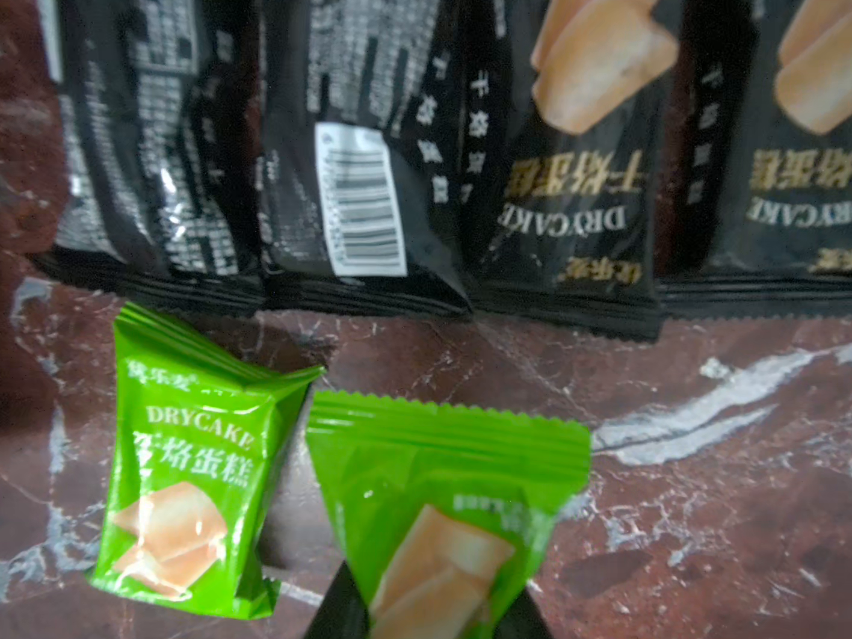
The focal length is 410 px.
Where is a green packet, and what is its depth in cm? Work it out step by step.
Location: (207, 413)
Edges: (166, 606), (218, 347)
Size in the image = sqrt((218 - 166)^2 + (606 - 347)^2) = 264 px
Actual size: about 6.8 cm
Depth = focal length * actual size / size in the image = 410 * 6.8 / 264 = 10.6 cm
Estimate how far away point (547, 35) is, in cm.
7.7
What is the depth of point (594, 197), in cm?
8.3
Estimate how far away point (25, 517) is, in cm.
12.6
